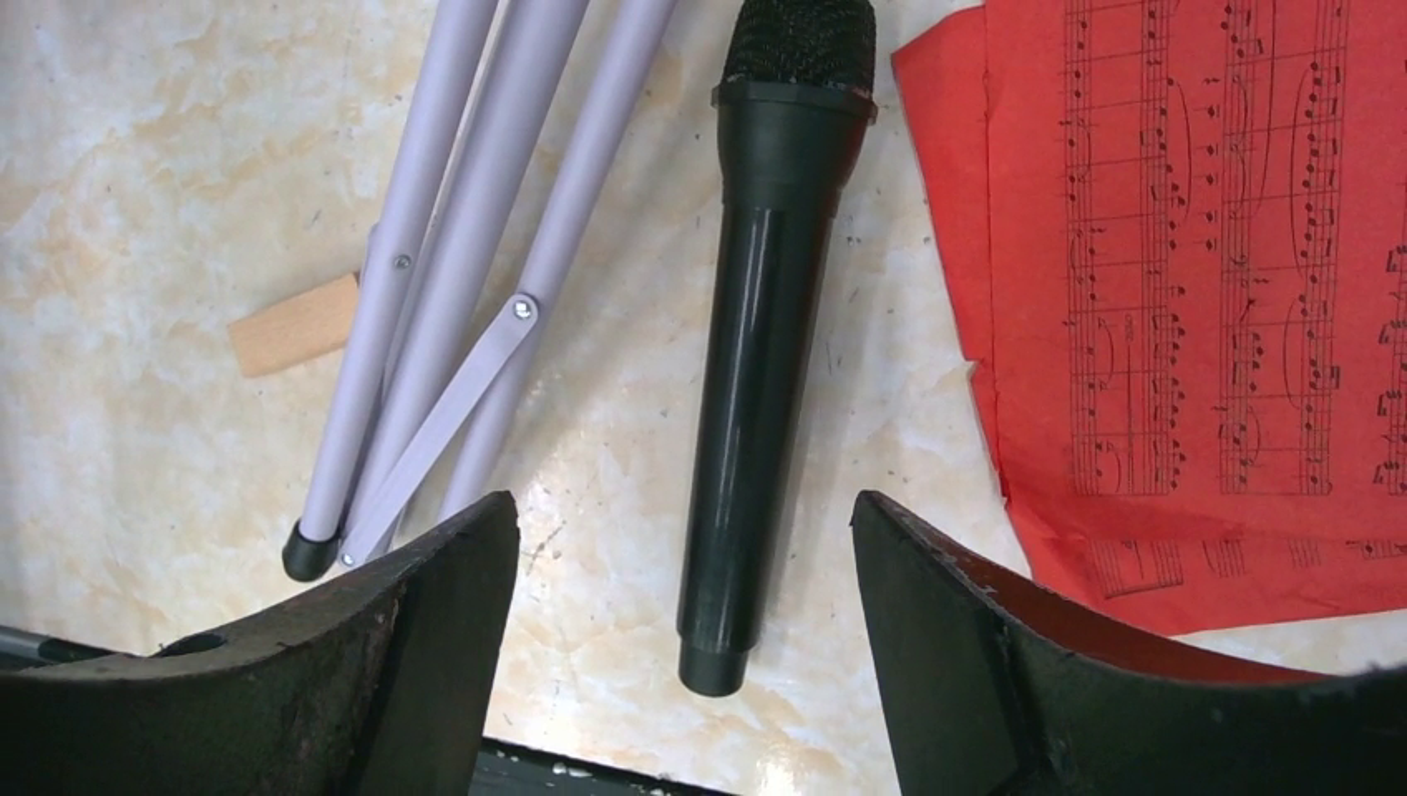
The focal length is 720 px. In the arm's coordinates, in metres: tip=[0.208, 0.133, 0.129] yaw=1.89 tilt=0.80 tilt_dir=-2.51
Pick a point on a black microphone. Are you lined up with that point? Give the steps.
Black microphone: pixel (793, 103)
Where the gripper would land if it went straight down: (769, 439)
Offset right in the picture ≈ 0.009 m
Offset up in the picture ≈ 0.097 m
Picture right, in the arm's axes = (cos(yaw), sin(yaw)) = (cos(1.89), sin(1.89)) = (-0.314, 0.949)
Picture up, in the arm's axes = (-sin(yaw), cos(yaw)) = (-0.949, -0.314)
Move = offset right × picture right + offset up × picture up = 0.009 × (-0.314, 0.949) + 0.097 × (-0.949, -0.314) = (-0.095, -0.022) m
Target = tip + move = (0.208, 0.133) + (-0.095, -0.022) = (0.113, 0.111) m
Length of the move = √((-0.095)² + (-0.022)²) = 0.098 m
Lined up (within 0.02 m)? 0.098 ≥ 0.02, so no
